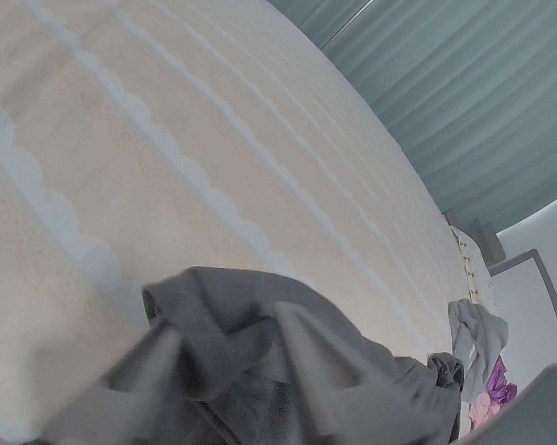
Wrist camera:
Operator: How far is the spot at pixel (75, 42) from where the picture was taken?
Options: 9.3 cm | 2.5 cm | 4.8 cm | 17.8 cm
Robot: 9.3 cm
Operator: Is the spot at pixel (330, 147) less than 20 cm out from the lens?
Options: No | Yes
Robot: No
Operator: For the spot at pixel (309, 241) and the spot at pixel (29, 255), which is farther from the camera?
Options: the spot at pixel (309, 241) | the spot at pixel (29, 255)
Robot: the spot at pixel (309, 241)
